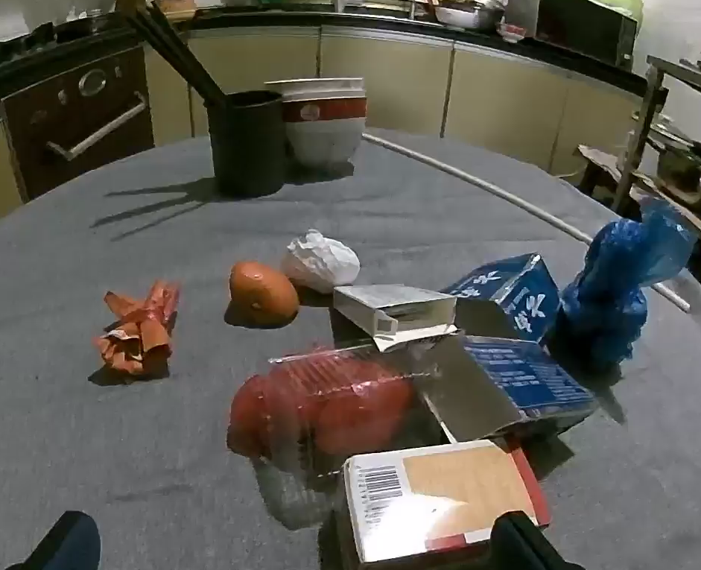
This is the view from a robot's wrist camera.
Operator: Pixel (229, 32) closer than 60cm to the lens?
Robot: no
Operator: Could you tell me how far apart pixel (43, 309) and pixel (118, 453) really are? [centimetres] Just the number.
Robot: 16.4
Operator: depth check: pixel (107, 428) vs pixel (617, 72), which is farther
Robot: pixel (617, 72)
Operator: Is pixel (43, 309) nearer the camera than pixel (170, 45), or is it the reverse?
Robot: pixel (43, 309)
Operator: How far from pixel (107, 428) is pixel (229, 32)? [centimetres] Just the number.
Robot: 140.9
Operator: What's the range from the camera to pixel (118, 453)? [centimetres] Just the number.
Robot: 20.5
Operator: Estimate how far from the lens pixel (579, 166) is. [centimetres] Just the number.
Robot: 151.6
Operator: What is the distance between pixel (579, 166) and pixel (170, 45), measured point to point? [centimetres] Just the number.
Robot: 155.5
